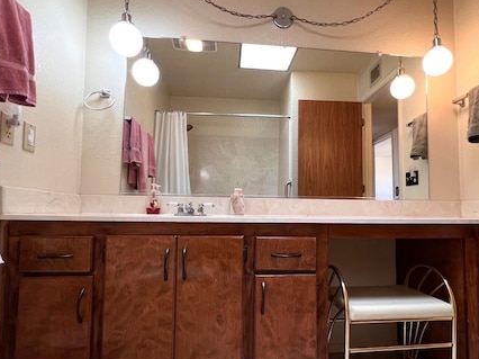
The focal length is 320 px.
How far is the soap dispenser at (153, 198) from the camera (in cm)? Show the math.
Edges: (153, 182), (153, 214)
Physical size ≈ 18.0 cm
Apparent size = 214 - 182 = 32 px
Distance from the camera = focal length * physical size / apparent size = 320 * 18.0 / 32 = 180.0 cm
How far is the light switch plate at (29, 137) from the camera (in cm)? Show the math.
Edges: (29, 123), (28, 152)
Physical size ≈ 12.4 cm
Apparent size = sqrt((29 - 28)^2 + (152 - 123)^2) = 29 px
Distance from the camera = focal length * physical size / apparent size = 320 * 12.4 / 29 = 136.8 cm
